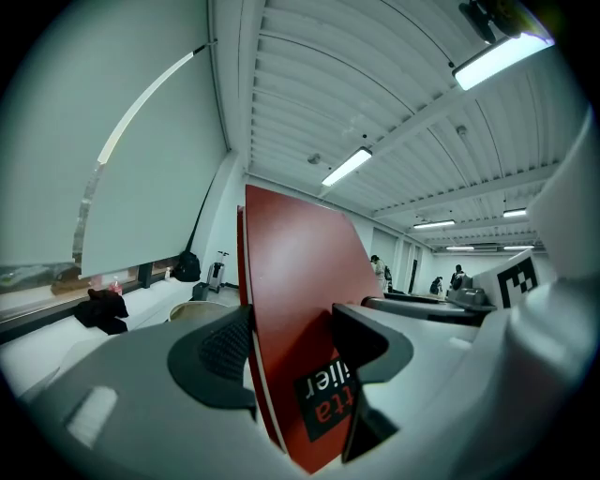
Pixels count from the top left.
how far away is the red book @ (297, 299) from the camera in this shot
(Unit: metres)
Its depth is about 0.093 m.
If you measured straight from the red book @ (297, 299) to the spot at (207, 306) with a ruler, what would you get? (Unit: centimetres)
Approximately 147.8 cm.
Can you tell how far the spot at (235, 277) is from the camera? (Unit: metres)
2.979 m or so.
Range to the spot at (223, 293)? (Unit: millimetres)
Estimated at 2563 mm.
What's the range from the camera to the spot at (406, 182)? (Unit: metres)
The camera is 2.247 m from the spot at (406, 182).
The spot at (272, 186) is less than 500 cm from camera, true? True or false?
True.
